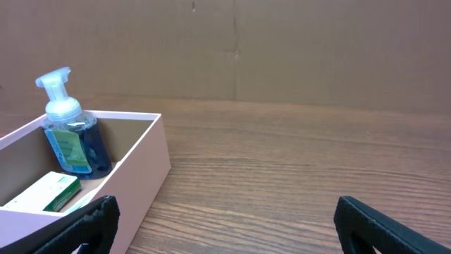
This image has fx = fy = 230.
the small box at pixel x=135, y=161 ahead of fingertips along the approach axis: 15.8 centimeters
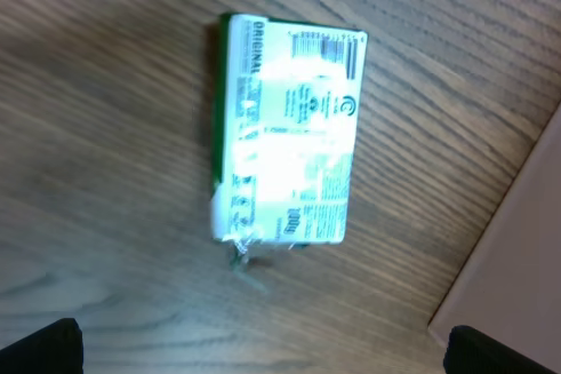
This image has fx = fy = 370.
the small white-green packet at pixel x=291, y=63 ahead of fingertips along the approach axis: 7.2 centimeters
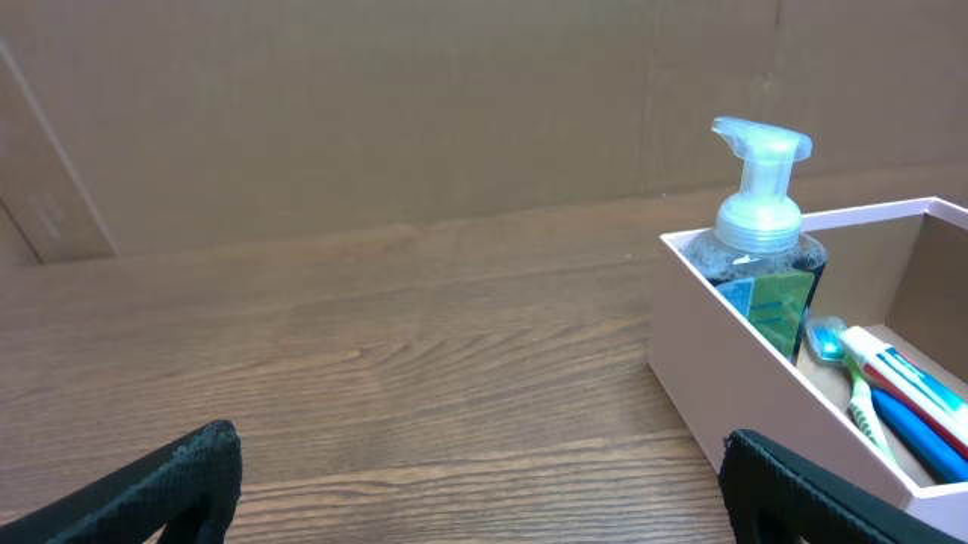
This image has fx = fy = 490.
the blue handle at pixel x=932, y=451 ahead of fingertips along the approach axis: 11.9 centimeters
